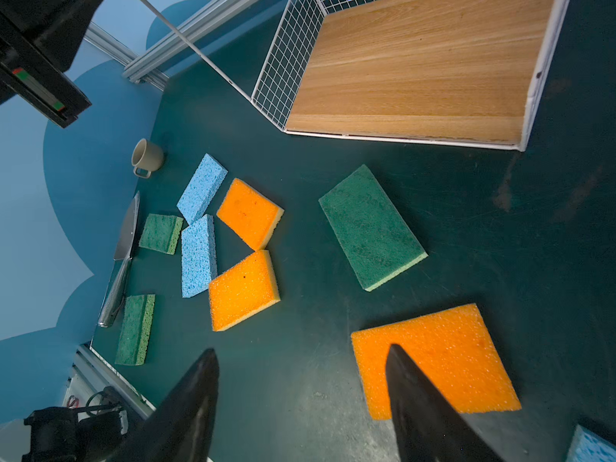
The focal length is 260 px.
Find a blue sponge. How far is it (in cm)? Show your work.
Position in the image: (208, 177)
Edge pixels: (185, 218), (217, 162)
Apparent size = sqrt((217 - 185)**2 + (218 - 162)**2) = 64 px
Real size ~ 12.1 cm
Distance = focal length * real size / apparent size = 260 * 12.1 / 64 = 49.2 cm
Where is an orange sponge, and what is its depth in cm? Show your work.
Position in the image: (252, 215)
Edge pixels: (235, 232), (262, 195)
Apparent size = sqrt((262 - 235)**2 + (232 - 195)**2) = 46 px
Real size ~ 6.9 cm
Distance = focal length * real size / apparent size = 260 * 6.9 / 46 = 39.0 cm
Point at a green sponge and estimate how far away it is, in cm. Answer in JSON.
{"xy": [139, 303], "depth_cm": 51.6}
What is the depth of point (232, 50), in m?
0.596
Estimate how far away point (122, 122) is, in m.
0.733
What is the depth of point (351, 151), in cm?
34.2
